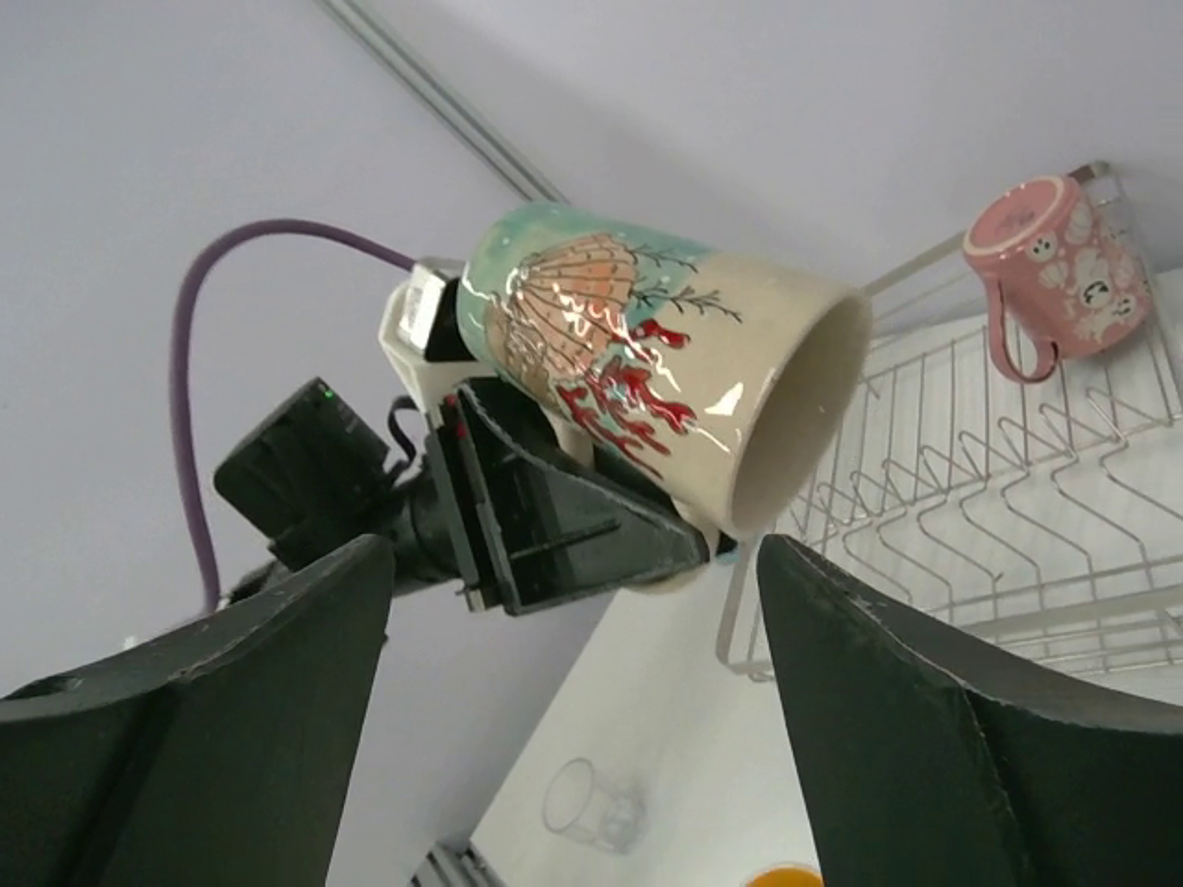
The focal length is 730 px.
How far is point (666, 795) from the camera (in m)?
0.628
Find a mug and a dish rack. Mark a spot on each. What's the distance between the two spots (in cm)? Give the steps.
Mug: at (1054, 263), depth ≈ 51.1 cm
Dish rack: at (995, 503), depth ≈ 55.7 cm
Gap across the image ≈ 17.6 cm
Depth gap = 55.7 − 51.1 = 4.6 cm
Total distance = √(gap across the image² + depth gap²) = √(17.6² + 4.6²) = 18.2 cm
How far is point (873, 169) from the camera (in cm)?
66.9
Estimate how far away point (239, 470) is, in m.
0.331
